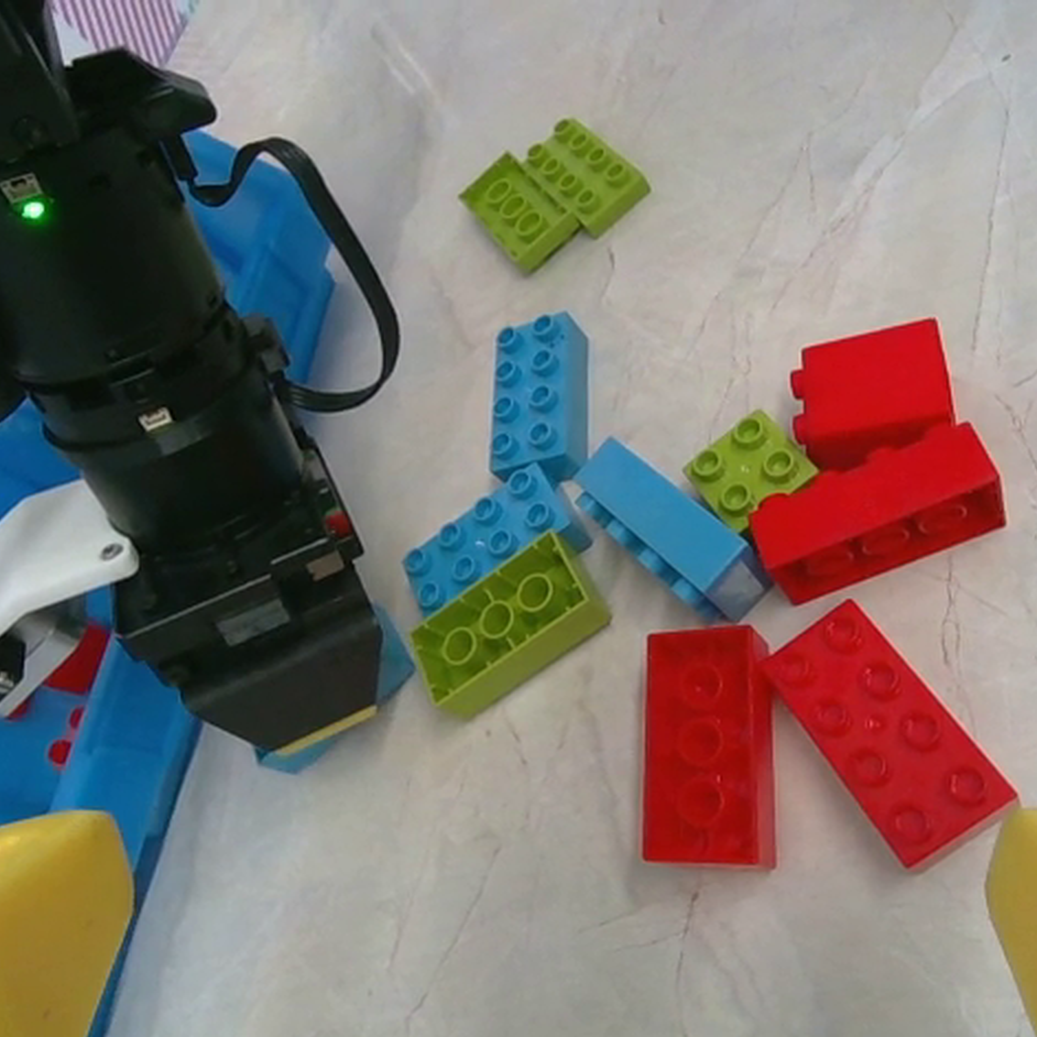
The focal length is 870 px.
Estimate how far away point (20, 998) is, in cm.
7.6
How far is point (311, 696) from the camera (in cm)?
26.5
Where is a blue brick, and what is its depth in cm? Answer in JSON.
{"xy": [542, 357], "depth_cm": 32.6}
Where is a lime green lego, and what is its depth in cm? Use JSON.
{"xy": [751, 463], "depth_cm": 26.7}
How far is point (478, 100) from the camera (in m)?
0.452
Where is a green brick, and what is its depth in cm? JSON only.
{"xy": [536, 606], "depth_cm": 29.3}
